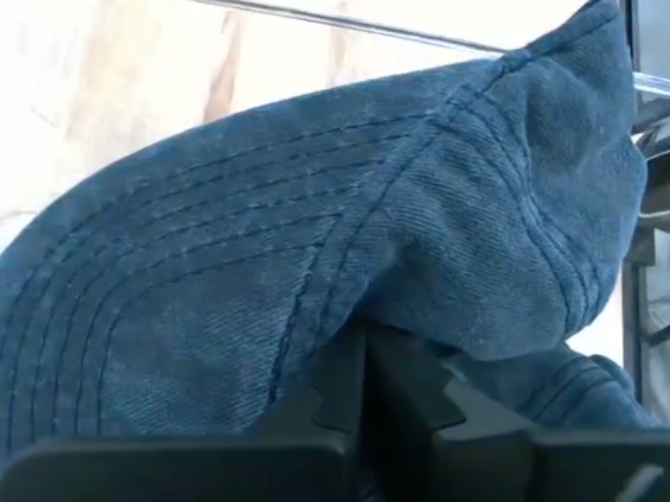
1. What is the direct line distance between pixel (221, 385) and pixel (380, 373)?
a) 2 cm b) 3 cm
b
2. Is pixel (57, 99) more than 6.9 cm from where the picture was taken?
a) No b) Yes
b
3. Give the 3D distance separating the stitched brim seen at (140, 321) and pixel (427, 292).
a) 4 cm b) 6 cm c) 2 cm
b
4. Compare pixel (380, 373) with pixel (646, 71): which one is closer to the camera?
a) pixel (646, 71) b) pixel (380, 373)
b
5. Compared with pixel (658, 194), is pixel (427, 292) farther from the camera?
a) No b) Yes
a
